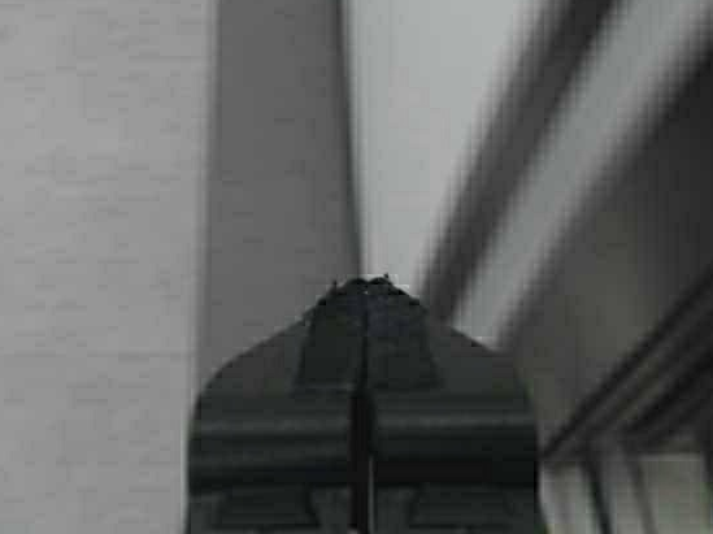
* **measured depth of the spot at <91, 191> (metres):** 1.3
* **Euclidean the spot at <34, 317>–the spot at <146, 412> (metres):** 0.2
* **the spot at <77, 272> camera depth (metres):** 1.2
* **viewer distance to the spot at <146, 412> (metres):** 1.1
* **depth gap the spot at <295, 153> vs the spot at <70, 299> (metres):** 0.2
* **distance between the spot at <34, 233> and the spot at <91, 191> (metres):** 0.1
